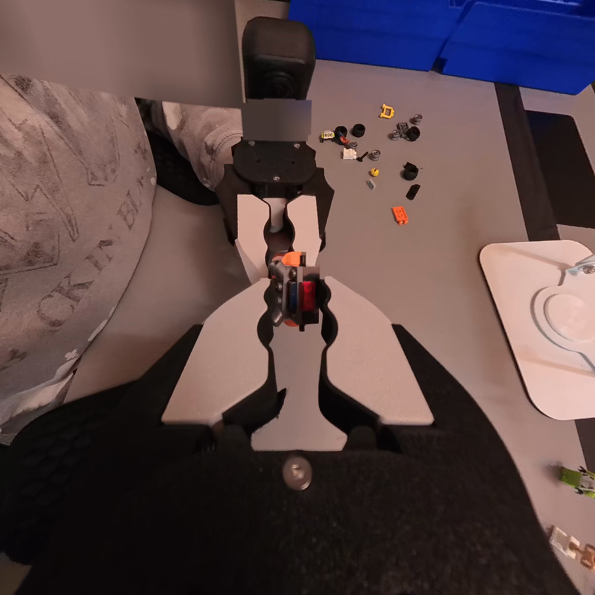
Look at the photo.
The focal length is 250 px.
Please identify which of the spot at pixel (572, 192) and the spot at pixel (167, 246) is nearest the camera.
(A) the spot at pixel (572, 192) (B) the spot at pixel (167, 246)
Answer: B
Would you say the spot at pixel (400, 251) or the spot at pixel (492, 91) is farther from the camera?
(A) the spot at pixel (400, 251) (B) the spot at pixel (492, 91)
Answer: B
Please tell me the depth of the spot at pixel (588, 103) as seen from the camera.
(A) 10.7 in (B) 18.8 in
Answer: B
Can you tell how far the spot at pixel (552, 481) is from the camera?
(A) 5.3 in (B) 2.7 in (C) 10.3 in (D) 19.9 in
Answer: C
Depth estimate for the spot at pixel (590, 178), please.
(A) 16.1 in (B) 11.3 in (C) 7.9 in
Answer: A
